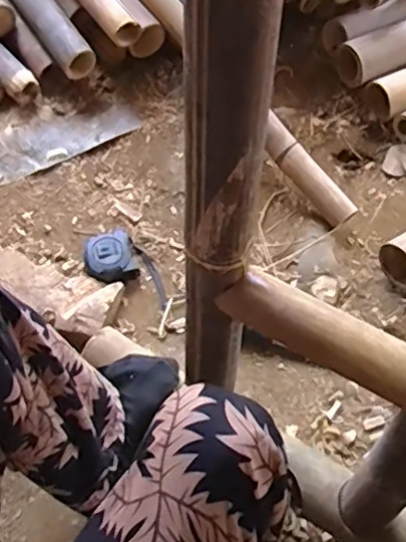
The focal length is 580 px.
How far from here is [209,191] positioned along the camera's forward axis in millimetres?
433

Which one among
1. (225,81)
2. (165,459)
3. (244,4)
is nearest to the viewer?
(244,4)

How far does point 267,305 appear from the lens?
0.515m

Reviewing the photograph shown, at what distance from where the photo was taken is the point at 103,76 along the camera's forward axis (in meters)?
1.142

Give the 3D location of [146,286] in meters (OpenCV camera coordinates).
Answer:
(-0.093, 0.025, 0.959)

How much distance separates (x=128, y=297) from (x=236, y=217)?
0.521 meters

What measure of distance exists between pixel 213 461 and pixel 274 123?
711 mm

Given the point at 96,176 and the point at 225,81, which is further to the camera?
the point at 96,176

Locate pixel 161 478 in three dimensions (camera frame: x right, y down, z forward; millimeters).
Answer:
(-31, 153, 434)

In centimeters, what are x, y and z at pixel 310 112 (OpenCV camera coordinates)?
(21.7, -31.9, 116.4)

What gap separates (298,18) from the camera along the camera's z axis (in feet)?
3.978

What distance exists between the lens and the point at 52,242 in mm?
984

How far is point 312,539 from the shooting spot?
0.782 metres

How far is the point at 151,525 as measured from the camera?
1.409ft

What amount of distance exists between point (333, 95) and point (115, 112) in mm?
443

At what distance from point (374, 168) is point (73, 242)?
58.2 cm

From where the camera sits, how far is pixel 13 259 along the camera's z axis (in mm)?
929

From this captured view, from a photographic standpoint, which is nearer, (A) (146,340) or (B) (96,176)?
(A) (146,340)

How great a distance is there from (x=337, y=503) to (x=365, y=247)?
47.2 centimetres

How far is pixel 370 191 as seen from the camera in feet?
3.551

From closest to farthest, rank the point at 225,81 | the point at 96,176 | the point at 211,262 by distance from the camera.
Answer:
the point at 225,81, the point at 211,262, the point at 96,176

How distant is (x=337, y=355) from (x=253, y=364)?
0.411 metres

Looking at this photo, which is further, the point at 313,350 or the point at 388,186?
the point at 388,186
